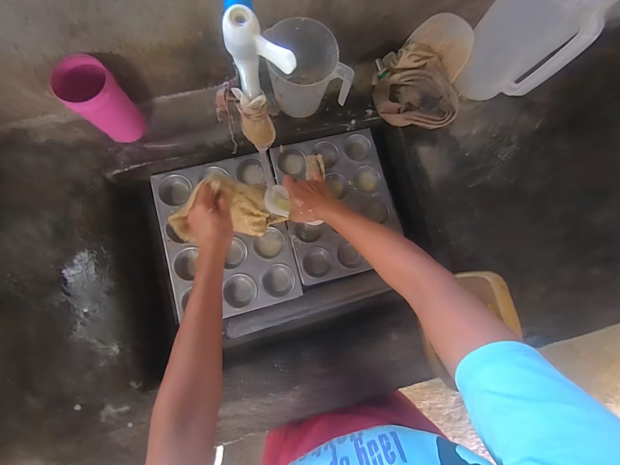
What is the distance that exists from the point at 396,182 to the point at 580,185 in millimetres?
403

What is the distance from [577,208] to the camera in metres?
0.623

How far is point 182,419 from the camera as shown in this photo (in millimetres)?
309

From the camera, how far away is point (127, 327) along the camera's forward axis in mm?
541

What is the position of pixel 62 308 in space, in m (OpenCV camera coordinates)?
(-0.474, 0.146, 0.537)

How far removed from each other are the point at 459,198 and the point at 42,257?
2.792 ft

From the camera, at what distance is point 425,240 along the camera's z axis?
62.1 centimetres

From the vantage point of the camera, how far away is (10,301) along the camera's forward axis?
1.714 ft

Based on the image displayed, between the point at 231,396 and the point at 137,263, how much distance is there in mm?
339

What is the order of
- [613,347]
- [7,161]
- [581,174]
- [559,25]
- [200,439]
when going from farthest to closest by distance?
[613,347], [581,174], [7,161], [559,25], [200,439]

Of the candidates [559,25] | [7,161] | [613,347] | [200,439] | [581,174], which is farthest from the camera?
[613,347]

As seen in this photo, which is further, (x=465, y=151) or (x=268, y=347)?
(x=465, y=151)

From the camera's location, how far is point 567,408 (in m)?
0.182

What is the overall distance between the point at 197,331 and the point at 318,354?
0.266 meters

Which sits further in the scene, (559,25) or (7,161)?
(7,161)

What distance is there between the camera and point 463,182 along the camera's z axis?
24.38 inches

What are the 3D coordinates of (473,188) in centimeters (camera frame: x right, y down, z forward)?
(35.9, -9.7, 61.8)

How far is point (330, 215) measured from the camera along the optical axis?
1.574 ft

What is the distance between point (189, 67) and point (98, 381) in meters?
0.602

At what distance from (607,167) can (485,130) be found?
300 millimetres

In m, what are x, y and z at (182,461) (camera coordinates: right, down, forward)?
(-0.130, 0.234, 0.286)

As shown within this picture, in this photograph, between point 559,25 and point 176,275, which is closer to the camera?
point 559,25

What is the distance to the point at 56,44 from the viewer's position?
421mm
